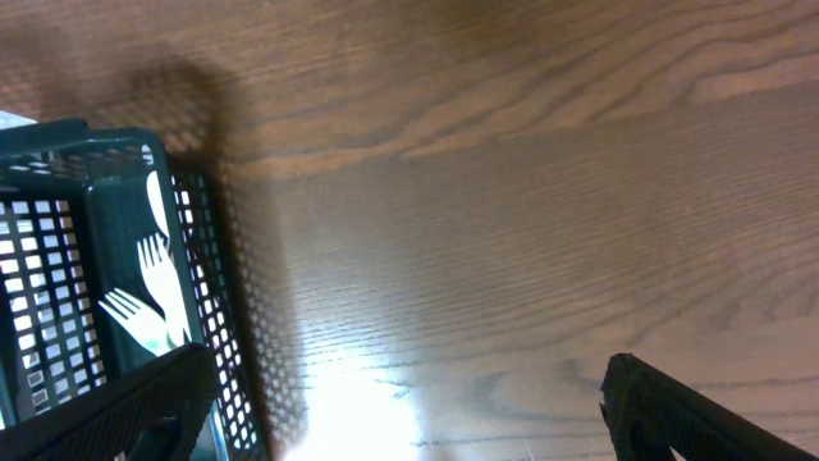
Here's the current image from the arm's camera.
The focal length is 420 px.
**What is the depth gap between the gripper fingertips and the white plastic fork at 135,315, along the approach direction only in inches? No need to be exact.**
7 inches.

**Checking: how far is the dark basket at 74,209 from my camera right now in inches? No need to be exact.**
12 inches.

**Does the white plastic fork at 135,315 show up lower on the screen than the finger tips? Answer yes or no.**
No.

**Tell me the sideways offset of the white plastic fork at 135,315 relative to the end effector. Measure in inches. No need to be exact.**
Left: 8 inches.

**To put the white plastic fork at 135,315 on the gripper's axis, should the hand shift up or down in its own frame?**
Down.

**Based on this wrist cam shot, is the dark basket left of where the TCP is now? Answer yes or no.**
Yes.

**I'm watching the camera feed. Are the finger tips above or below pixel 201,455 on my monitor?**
Above.

